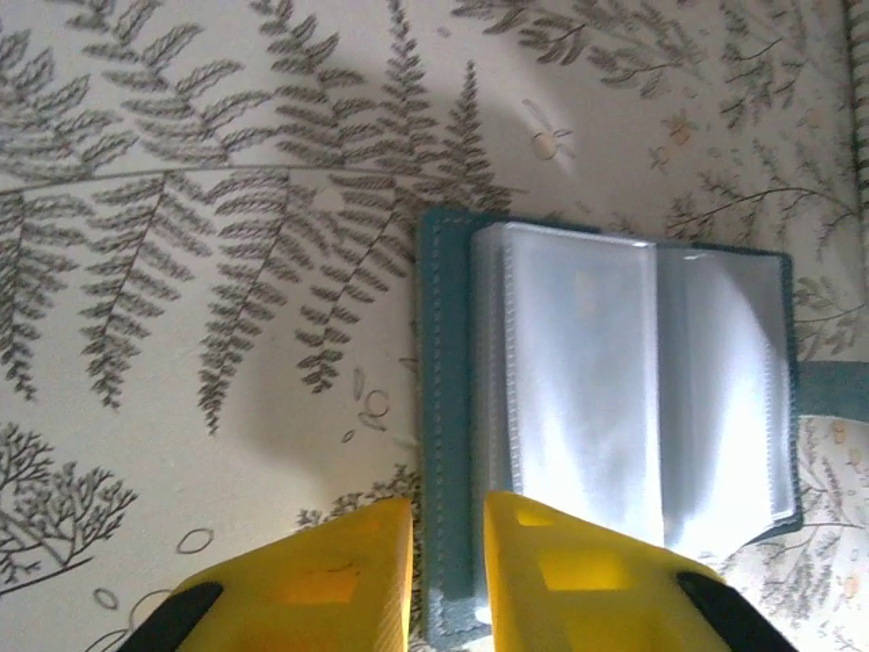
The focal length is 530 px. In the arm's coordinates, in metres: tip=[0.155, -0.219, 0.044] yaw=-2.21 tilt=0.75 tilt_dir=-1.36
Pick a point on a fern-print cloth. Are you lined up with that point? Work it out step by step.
Fern-print cloth: pixel (224, 166)
Spot straight below the gripper: (377, 489)
Gap right in the picture ≈ -0.034 m
Gap up in the picture ≈ 0.069 m
Picture right, in the arm's axes = (cos(yaw), sin(yaw)) = (cos(-2.21), sin(-2.21)) = (-0.597, -0.803)
Picture up, in the arm's axes = (-sin(yaw), cos(yaw)) = (0.803, -0.597)
Move = gap right · picture right + gap up · picture up = -0.034 · (-0.597, -0.803) + 0.069 · (0.803, -0.597) = (0.076, -0.014) m
New position = tip + move = (0.155, -0.219) + (0.076, -0.014) = (0.231, -0.233) m
Distance to move = √(0.076² + (-0.014)²) = 0.077 m
Lined up (within 0.02 m)? 0.077 ≥ 0.02, so no
